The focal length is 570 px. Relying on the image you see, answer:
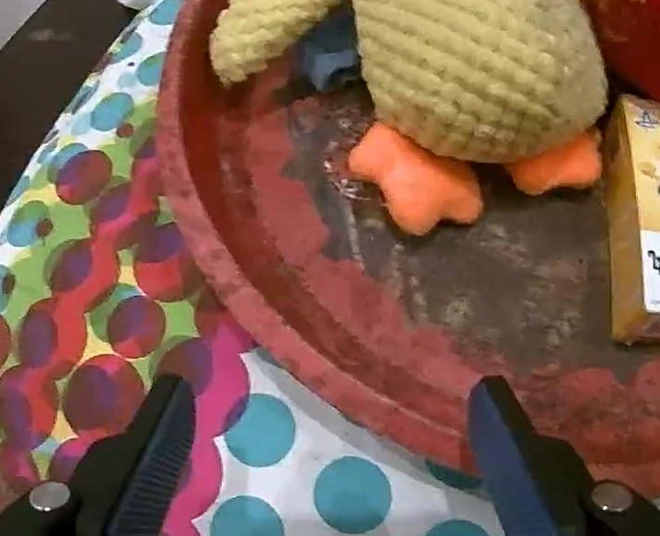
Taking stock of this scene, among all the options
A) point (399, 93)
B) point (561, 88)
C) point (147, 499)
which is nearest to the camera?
point (147, 499)

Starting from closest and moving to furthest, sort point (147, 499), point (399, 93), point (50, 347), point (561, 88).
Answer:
point (147, 499)
point (561, 88)
point (399, 93)
point (50, 347)

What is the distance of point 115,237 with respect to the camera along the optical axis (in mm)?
220

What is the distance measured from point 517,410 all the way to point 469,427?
1.7 centimetres

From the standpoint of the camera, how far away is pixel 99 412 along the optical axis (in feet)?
0.612

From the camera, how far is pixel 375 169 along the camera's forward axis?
186 millimetres

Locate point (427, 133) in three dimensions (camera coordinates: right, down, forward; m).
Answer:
(0.032, -0.044, 0.178)

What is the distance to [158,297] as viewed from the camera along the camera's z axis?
206 mm

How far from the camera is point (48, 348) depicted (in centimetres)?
20.0

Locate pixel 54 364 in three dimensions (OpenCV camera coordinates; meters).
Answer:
(-0.105, 0.038, 0.196)

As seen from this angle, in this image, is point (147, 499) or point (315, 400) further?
point (315, 400)

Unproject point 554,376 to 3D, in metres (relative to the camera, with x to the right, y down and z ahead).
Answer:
(0.074, 0.037, 0.175)

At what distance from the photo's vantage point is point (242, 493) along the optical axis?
0.558 feet

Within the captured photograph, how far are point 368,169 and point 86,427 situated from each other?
0.135m

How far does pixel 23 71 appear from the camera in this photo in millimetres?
515

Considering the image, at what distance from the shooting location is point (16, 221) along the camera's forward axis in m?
0.230

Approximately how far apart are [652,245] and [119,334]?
0.615 feet

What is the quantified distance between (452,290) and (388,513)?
0.078 meters

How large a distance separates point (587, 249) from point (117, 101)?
22.3cm

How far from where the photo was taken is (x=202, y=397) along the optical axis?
0.612 feet

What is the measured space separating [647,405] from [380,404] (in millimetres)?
99

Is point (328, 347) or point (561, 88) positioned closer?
point (561, 88)

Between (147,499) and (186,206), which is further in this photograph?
(186,206)
